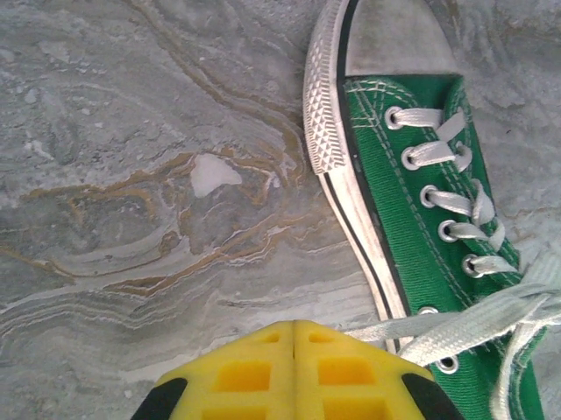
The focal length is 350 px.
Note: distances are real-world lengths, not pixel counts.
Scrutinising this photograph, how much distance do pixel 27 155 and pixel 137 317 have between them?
0.234 ft

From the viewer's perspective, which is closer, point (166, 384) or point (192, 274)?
point (166, 384)

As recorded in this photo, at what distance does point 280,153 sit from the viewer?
0.162m

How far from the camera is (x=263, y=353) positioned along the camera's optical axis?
0.072 metres

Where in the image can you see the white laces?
(472, 318)

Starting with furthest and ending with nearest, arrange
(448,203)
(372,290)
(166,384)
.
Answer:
1. (372,290)
2. (448,203)
3. (166,384)

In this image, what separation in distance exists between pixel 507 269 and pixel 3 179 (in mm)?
188

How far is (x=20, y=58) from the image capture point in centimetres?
12.7

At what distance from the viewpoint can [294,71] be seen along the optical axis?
0.171 meters

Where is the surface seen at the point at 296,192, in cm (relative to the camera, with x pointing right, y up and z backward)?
(0.6, 0.8, -16.2)

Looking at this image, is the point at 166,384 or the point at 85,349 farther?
the point at 85,349

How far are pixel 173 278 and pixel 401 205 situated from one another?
3.75 inches

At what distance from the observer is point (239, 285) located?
0.477ft

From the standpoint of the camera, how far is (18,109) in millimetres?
125

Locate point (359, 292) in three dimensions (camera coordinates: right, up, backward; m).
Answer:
(0.036, -0.040, -0.167)

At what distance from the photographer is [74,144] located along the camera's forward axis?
0.130 metres

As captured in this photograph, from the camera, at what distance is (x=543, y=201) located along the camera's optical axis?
23.1 cm
